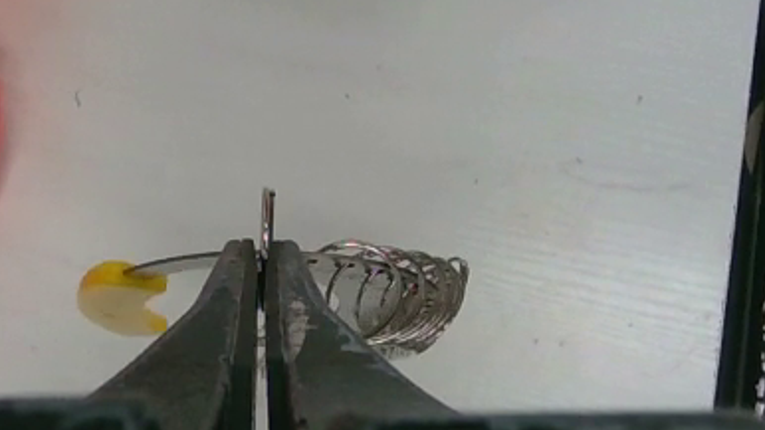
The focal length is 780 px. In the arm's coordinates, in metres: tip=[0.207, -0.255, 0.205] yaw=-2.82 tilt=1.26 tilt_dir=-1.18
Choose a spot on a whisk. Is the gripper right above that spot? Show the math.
Whisk: pixel (391, 292)
Where the gripper would land: (362, 364)
Offset right in the image: about 0.024 m
Offset up in the image: about -0.005 m (measured parallel to the ground, though from here the point appears above the landing spot)
Image right, in the arm's axes = (cos(yaw), sin(yaw)) = (cos(-2.82), sin(-2.82)) = (-0.949, -0.316)
Image up, in the arm's axes = (-sin(yaw), cos(yaw)) = (0.316, -0.949)
Move = offset right * image right + offset up * image up = 0.024 * (-0.949, -0.316) + (-0.005) * (0.316, -0.949) = (-0.024, -0.003) m
Target = tip + move = (0.207, -0.255) + (-0.024, -0.003) = (0.183, -0.258) m
Distance to move = sqrt((-0.024)^2 + (-0.003)^2) = 0.024 m
Lined up (within 0.02 m)? 0.024 >= 0.02, so no
